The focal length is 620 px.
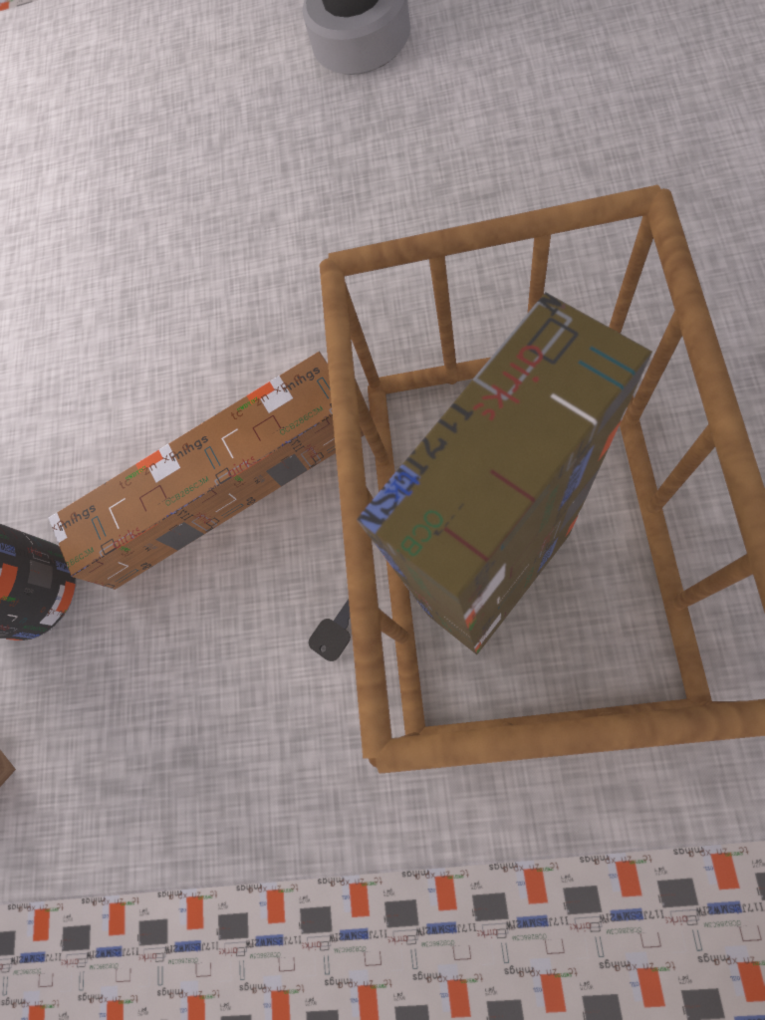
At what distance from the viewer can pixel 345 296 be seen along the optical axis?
28.6cm

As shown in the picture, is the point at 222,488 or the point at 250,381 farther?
the point at 250,381

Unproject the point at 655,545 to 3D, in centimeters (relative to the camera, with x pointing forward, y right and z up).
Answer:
(34.3, 15.0, -1.9)

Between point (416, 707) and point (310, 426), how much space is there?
6.65 inches

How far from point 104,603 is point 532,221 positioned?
13.15 inches

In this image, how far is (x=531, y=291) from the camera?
32.5cm

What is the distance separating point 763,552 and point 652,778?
0.159 meters

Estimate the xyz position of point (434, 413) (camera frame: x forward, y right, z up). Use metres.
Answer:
(0.402, 0.034, 0.062)

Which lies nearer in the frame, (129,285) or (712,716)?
(712,716)

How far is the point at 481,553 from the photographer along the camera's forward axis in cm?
16.4

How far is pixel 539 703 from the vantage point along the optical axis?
0.341 meters

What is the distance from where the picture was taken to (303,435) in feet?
1.199

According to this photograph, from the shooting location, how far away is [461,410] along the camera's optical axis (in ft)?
0.581

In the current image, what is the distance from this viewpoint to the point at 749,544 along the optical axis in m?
0.225

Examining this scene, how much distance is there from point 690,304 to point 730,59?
330 millimetres

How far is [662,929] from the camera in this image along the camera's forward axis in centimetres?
104.1

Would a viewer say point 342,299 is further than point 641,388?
No

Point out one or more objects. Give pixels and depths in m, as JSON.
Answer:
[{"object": "box", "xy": [200, 478], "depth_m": 0.365}]
